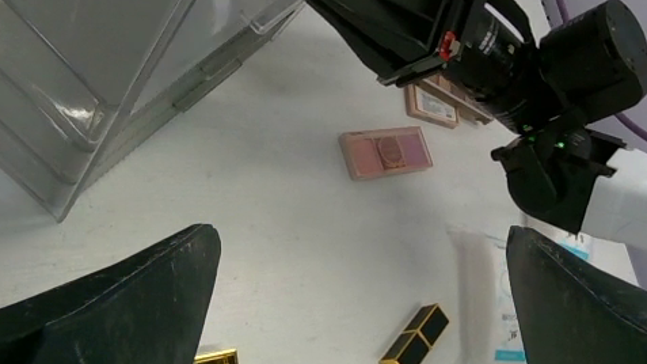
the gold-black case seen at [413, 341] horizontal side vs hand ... right
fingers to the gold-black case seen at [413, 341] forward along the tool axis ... 10 cm
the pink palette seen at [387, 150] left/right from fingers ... right 1 cm
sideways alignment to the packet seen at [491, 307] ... right 11 cm
